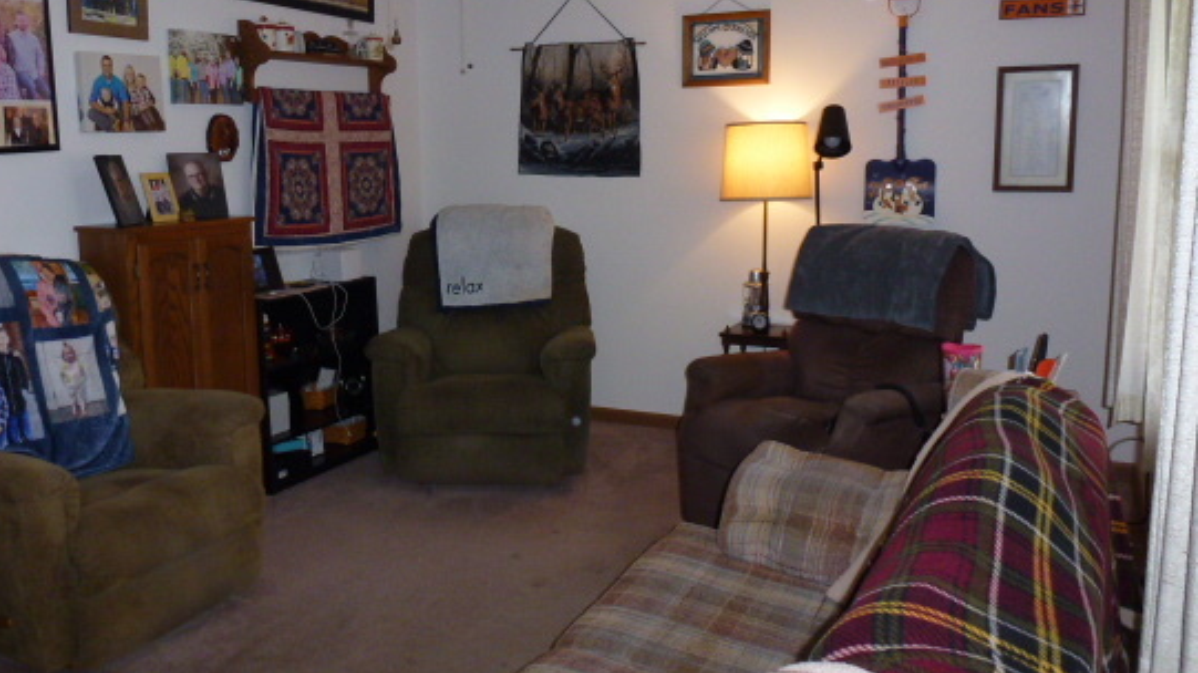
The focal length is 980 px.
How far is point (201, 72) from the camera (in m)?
3.930
